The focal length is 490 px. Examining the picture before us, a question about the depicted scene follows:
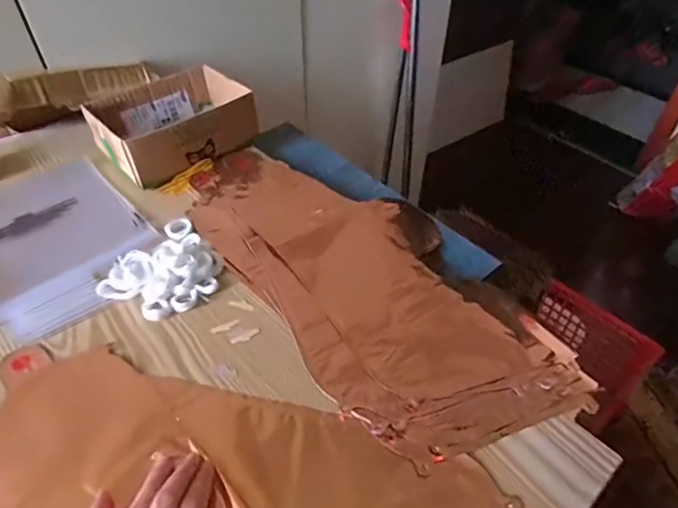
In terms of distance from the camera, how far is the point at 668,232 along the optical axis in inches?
66.11

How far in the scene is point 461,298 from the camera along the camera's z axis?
494mm

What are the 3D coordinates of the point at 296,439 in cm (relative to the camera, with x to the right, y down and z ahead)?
(-3.4, 14.8, 38.8)

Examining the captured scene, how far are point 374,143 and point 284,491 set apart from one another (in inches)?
38.01

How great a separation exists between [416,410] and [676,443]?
0.390 metres

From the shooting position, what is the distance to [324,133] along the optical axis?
1.137 metres

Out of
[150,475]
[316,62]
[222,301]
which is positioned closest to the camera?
[150,475]

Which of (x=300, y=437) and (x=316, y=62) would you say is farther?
(x=316, y=62)

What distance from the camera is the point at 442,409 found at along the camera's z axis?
1.328ft

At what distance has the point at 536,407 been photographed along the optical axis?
408mm

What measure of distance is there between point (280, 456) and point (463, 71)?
1.567 m

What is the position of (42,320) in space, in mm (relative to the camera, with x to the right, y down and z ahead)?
(-285, 64, 469)

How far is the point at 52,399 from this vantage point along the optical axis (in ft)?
1.354

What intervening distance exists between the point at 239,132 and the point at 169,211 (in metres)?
0.152

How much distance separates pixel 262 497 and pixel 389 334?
17.6cm

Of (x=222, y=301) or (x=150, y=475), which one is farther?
(x=222, y=301)

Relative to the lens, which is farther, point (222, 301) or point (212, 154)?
point (212, 154)

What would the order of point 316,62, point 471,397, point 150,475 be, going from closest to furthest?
point 150,475
point 471,397
point 316,62

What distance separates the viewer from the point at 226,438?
389mm

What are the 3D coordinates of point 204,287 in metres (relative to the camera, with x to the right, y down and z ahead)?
(-0.135, 0.034, 0.492)

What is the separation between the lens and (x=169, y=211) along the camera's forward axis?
0.580m

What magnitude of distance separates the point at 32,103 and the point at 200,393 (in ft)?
1.640

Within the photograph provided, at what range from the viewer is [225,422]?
1.309 ft
